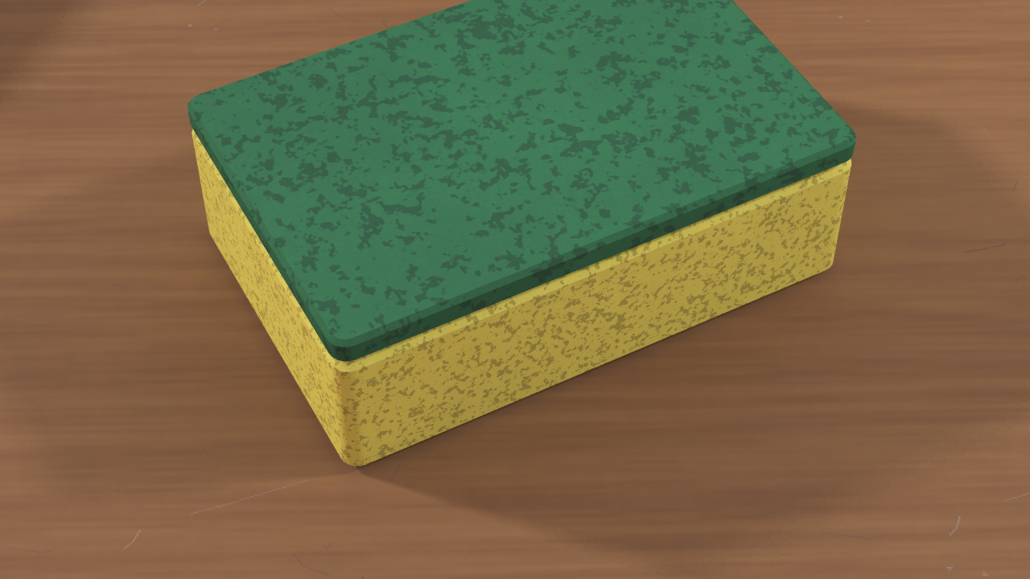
So how far away from us is the sponge at column 512, row 199 in this picture in m?
Answer: It's roughly 0.362 m from the lens.
How far is the point at column 312, row 218 from where the picture was taken in m?
Answer: That's 0.359 m.
Depth estimate for the point at column 263, row 404, please. (Unit: m)
Answer: Around 0.379 m.
